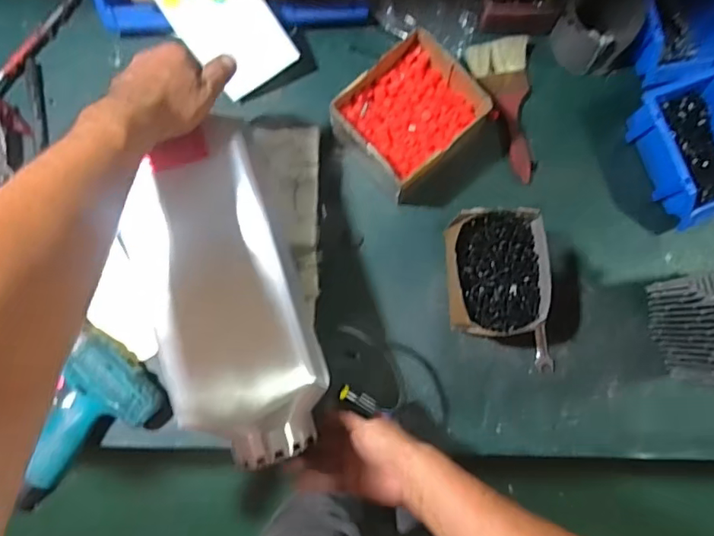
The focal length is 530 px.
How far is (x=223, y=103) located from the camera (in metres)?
0.71

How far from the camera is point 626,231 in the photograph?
70.7 cm

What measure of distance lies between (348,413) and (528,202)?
1.250ft

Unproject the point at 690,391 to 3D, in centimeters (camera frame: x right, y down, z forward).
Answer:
(43.3, 16.1, 65.8)

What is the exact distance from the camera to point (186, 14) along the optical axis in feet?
2.16

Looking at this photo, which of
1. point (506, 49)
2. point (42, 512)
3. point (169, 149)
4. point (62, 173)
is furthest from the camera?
point (42, 512)

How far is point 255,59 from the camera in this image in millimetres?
685

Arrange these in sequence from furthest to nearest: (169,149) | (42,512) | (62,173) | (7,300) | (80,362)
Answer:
1. (42,512)
2. (80,362)
3. (169,149)
4. (62,173)
5. (7,300)

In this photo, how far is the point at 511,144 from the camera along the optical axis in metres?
0.71

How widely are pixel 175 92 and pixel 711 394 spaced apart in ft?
2.35

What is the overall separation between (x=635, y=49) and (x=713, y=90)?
0.381ft

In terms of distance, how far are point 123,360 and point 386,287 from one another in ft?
1.08

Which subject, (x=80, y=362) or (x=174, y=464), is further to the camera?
(x=174, y=464)

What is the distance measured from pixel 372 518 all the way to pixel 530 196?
63.3 cm

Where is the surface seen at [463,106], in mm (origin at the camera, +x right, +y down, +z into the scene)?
(135, -203, 659)

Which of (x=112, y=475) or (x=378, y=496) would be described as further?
(x=112, y=475)

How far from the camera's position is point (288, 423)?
20.90 inches

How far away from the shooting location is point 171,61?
0.48 meters

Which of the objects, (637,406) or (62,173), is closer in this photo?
(62,173)

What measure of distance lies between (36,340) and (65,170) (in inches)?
4.57

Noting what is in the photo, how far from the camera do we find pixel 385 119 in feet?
2.16

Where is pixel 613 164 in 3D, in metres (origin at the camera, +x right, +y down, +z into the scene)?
(0.365, -0.147, 0.729)

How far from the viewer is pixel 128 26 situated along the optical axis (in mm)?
705
